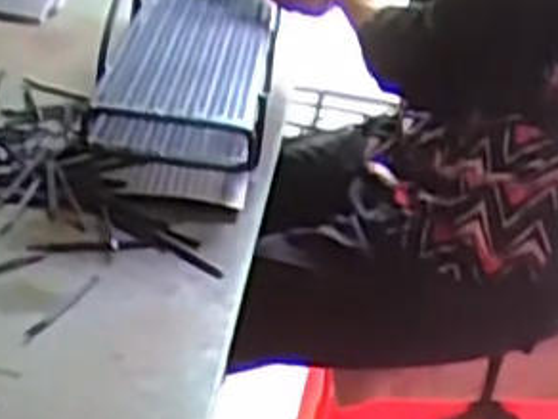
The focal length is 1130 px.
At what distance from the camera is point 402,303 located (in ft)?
3.808

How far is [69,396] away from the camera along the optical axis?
73.1 centimetres

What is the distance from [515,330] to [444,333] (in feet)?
0.241

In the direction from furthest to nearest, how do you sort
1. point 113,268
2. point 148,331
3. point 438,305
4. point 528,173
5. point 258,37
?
point 258,37 → point 438,305 → point 528,173 → point 113,268 → point 148,331

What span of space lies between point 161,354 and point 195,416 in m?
0.063

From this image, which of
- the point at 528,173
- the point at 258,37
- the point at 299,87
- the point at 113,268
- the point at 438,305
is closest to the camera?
the point at 113,268

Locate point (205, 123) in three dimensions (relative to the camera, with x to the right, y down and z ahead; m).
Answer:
(-0.065, -0.076, 1.000)

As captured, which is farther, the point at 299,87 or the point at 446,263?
the point at 299,87

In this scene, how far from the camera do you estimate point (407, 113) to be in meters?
1.172

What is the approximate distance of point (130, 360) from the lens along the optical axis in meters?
0.785

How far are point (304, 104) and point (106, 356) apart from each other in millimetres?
1841

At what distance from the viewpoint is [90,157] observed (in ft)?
3.330

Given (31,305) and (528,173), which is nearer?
(31,305)

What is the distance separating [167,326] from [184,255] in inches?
5.19

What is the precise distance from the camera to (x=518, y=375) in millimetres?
1099

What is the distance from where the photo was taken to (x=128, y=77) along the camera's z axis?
4.551 ft

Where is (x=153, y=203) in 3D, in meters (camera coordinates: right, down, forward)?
(-0.113, -0.005, 1.017)

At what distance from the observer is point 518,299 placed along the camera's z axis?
3.747 ft

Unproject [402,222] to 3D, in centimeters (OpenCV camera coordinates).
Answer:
(11.6, 1.3, 107.2)

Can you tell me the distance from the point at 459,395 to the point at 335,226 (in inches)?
8.19

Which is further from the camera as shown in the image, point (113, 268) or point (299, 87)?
point (299, 87)

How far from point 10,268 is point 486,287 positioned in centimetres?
47.4

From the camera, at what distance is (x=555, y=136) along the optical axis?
1090mm
